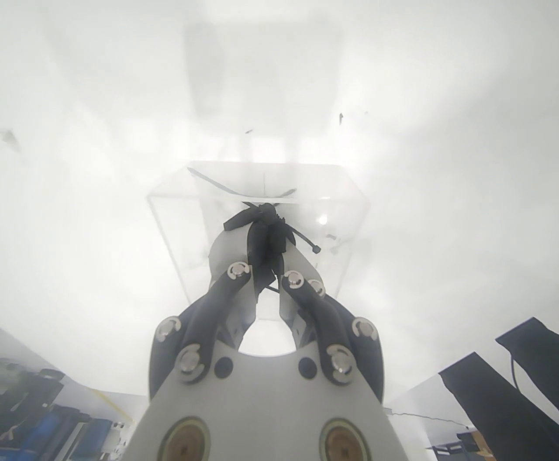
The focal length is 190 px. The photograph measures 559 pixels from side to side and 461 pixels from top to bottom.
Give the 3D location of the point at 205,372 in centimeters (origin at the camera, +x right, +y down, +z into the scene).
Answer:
(-2.2, 5.1, 6.9)

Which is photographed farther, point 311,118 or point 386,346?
point 386,346

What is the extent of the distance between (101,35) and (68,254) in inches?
6.93

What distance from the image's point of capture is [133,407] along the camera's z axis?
10.680 feet

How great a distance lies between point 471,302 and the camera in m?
0.177

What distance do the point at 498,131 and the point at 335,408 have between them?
0.148m

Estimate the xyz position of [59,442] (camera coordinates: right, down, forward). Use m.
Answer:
(-3.705, 3.784, 3.443)

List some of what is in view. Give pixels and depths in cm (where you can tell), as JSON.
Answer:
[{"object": "clear open-topped box", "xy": [349, 218]}, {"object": "black zip tie", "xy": [262, 218]}, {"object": "thin black strip", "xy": [214, 183], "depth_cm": 12.5}]

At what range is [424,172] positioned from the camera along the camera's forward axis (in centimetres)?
11.3

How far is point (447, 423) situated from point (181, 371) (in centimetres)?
417.6

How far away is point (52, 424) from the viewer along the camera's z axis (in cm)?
332.7

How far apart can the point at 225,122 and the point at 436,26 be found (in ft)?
0.324

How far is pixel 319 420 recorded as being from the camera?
0.062m

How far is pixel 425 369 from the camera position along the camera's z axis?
0.867 ft

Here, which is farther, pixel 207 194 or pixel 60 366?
pixel 60 366

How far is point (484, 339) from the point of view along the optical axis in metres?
0.212

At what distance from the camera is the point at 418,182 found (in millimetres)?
117

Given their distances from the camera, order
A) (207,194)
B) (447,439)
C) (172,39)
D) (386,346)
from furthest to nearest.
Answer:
(447,439) > (386,346) > (207,194) > (172,39)
